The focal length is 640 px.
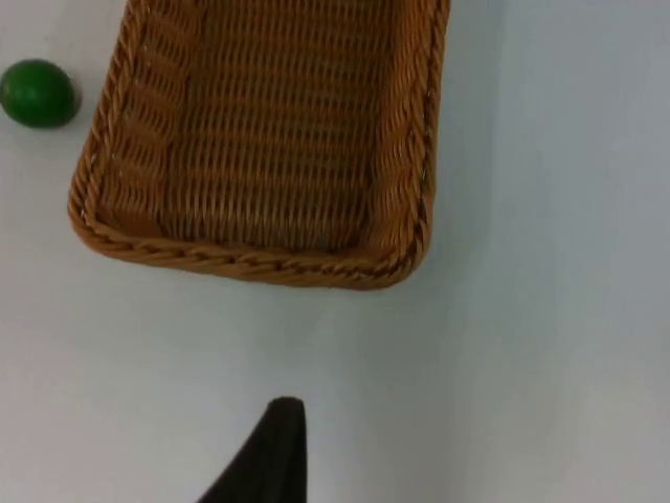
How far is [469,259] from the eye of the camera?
0.406 m

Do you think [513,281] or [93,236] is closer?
[93,236]

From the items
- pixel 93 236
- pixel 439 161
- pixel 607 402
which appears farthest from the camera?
pixel 439 161

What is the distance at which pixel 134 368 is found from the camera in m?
0.386

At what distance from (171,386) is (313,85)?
21.9cm

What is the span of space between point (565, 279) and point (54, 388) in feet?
1.044

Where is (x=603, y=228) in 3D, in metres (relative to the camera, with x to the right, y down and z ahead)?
(0.173, -0.026, 0.412)

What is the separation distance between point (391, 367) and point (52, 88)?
274 mm

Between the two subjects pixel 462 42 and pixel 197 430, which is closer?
pixel 197 430

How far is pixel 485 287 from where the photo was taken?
0.400 meters

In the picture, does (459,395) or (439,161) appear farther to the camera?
(439,161)

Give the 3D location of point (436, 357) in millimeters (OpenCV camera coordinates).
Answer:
(62, 54, 388)

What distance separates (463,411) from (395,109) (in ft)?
0.621

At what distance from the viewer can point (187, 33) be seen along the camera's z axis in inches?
17.01

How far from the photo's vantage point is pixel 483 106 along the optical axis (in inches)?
17.25

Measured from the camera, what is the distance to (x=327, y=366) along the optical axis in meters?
0.386

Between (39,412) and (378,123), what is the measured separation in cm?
27.5

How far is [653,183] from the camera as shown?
1.380 feet

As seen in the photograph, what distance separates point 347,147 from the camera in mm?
422

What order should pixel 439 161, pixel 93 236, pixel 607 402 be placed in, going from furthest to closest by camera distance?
1. pixel 439 161
2. pixel 607 402
3. pixel 93 236

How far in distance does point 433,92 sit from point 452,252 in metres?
0.100

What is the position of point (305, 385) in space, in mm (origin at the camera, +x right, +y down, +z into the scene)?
(-17, 69, 383)

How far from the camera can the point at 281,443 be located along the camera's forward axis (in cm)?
9.5
